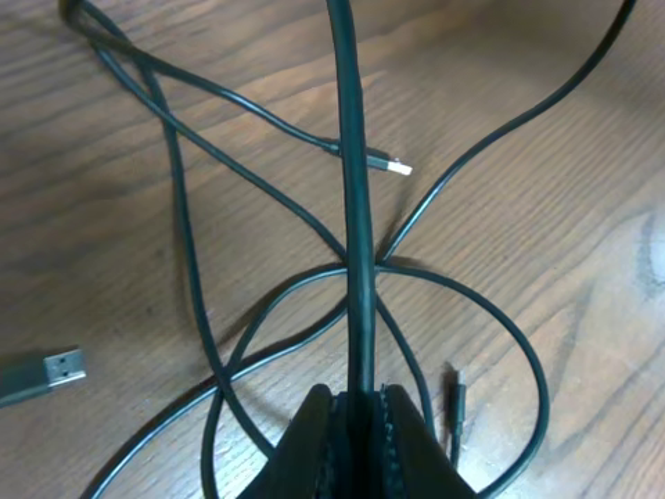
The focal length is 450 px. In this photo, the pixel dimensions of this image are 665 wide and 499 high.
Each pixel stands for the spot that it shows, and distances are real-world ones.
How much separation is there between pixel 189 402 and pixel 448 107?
0.709ft

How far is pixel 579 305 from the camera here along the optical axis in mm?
266

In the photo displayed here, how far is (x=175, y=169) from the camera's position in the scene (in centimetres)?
21.9

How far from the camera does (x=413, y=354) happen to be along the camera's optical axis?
0.757 feet

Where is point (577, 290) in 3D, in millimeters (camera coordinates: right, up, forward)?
(151, -25, 268)

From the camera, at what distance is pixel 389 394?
87mm

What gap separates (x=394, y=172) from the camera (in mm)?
252

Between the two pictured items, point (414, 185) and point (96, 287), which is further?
point (414, 185)

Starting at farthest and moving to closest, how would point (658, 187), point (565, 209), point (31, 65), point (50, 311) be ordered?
point (658, 187) > point (565, 209) > point (31, 65) > point (50, 311)

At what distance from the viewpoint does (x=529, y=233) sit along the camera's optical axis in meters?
0.267

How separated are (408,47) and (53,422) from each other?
0.265m

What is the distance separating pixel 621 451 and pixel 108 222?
303 mm

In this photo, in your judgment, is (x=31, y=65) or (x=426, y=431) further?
(x=31, y=65)

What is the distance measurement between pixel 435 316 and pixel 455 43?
0.580 feet

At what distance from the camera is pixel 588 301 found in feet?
0.880

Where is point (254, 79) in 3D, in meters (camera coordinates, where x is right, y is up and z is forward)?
(-0.041, 0.090, 0.242)

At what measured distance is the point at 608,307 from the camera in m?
0.272

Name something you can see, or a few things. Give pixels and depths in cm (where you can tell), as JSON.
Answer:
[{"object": "silver-tipped plug", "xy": [398, 167], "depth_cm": 25.3}, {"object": "flat grey USB plug", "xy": [54, 370], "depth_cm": 18.8}, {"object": "taut cable", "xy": [355, 139]}, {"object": "small dark plug", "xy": [457, 399], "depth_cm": 23.0}]
